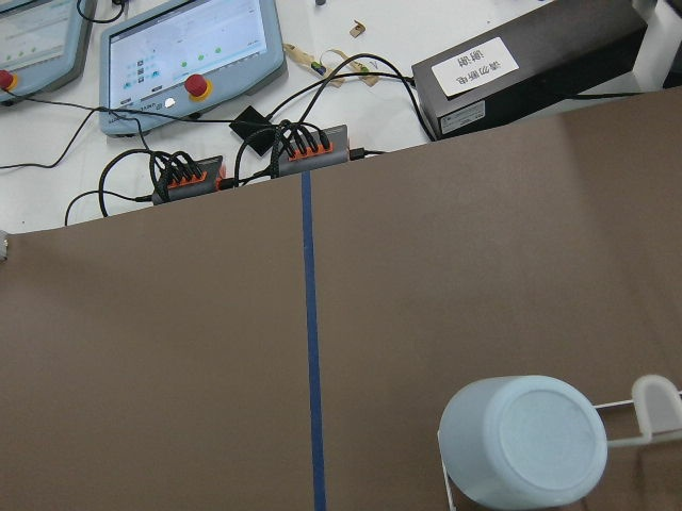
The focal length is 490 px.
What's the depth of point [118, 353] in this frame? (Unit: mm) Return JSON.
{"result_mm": 495}
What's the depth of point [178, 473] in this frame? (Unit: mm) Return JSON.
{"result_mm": 434}
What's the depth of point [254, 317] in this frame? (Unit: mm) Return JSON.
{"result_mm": 466}
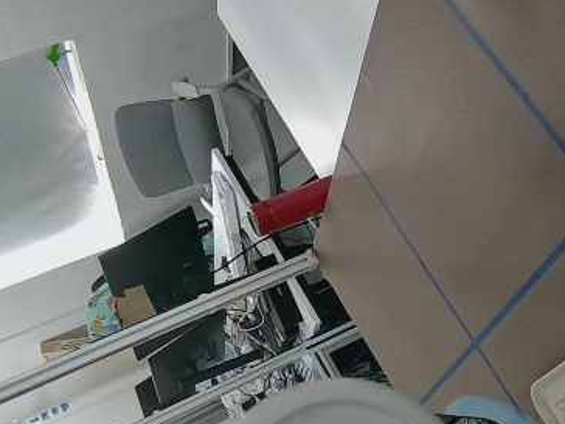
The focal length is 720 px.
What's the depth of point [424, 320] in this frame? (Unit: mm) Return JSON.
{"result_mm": 1158}
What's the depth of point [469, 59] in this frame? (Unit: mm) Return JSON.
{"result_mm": 812}
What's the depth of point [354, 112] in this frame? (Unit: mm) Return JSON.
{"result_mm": 1121}
